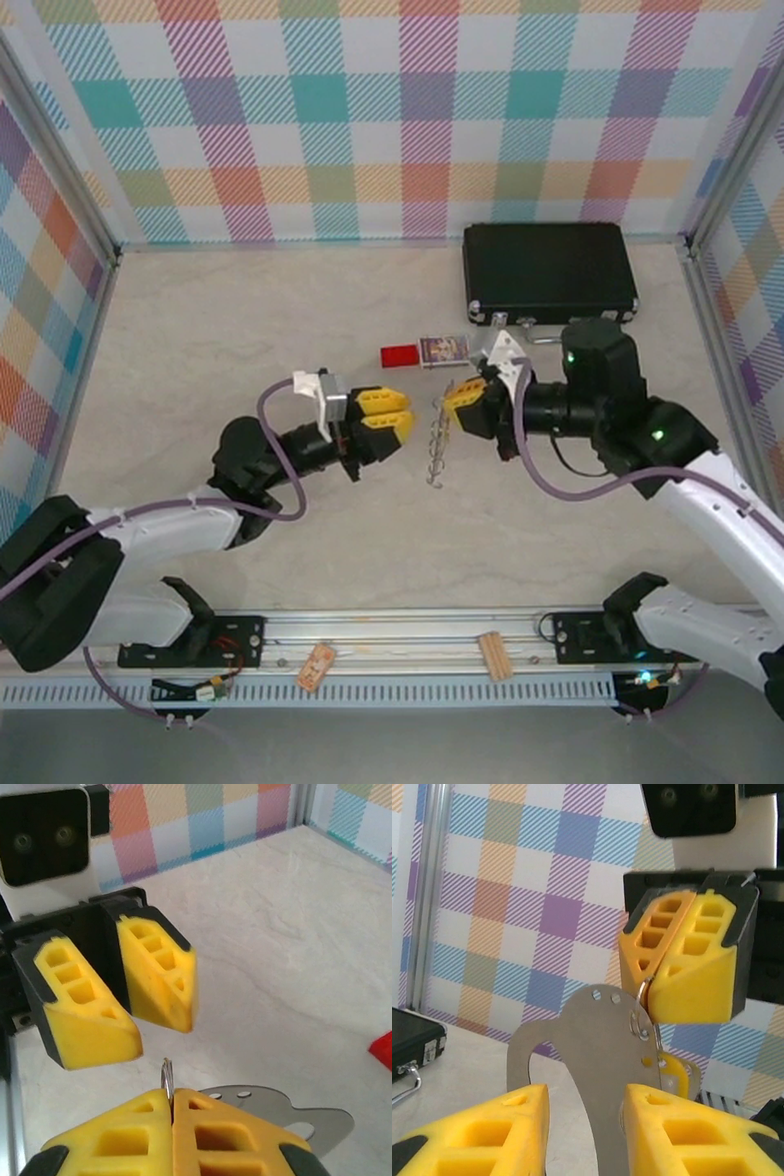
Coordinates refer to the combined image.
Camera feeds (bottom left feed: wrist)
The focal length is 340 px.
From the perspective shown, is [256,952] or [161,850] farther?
[161,850]

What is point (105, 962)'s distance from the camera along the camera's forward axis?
0.625 ft

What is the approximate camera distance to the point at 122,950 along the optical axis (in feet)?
0.55

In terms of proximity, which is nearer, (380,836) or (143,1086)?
(143,1086)

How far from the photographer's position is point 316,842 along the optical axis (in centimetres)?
75.0

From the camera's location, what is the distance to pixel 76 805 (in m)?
0.14

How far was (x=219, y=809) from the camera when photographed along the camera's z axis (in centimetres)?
75.5

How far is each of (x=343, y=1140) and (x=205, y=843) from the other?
66.9 cm

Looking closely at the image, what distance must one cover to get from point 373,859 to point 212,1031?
523mm

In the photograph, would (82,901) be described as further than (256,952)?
No

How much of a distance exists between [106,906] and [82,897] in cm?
1.6

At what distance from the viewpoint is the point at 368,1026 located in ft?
1.45

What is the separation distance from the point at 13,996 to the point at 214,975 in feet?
1.22

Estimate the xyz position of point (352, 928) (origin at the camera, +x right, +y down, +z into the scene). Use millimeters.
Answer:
(250, -83, 562)

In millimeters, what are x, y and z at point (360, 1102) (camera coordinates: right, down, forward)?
(178, 133, 379)

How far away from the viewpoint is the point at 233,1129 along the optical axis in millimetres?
71

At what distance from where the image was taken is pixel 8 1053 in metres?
0.45
